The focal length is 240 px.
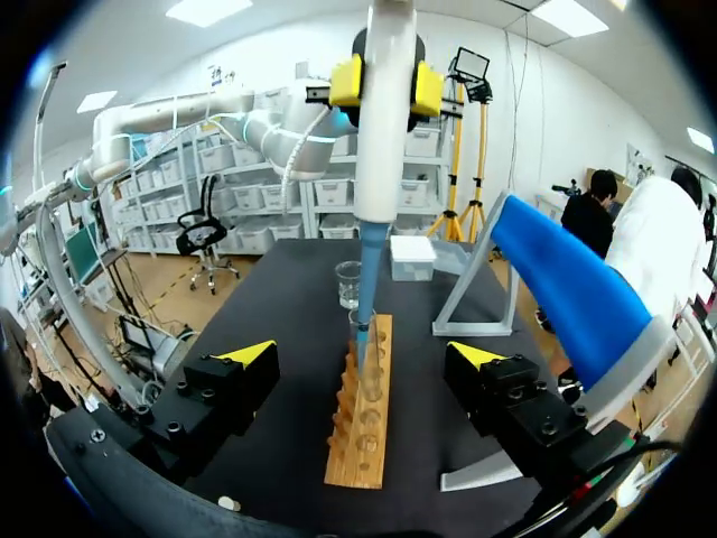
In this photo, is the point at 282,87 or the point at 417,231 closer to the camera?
the point at 282,87

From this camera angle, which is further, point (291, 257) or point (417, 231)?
point (417, 231)

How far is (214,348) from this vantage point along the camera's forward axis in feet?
1.223

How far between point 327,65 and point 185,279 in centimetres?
258.2

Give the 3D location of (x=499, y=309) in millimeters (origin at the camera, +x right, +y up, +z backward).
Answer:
(303, -107, -457)

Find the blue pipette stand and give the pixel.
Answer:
(566,286)

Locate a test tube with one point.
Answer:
(356, 327)

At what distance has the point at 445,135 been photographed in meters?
1.784

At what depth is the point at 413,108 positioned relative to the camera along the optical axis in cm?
10.5

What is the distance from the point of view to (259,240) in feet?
6.781

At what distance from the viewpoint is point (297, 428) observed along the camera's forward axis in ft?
0.846

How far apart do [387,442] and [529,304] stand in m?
1.898

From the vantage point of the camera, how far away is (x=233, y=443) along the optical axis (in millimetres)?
219

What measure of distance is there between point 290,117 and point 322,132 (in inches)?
2.27

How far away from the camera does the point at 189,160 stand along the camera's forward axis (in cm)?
189.5

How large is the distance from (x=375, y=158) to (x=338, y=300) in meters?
0.430

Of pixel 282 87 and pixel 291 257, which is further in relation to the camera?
pixel 282 87

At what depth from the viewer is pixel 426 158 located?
1655mm

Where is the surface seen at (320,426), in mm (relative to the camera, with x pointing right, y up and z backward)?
(-58, -226, -264)
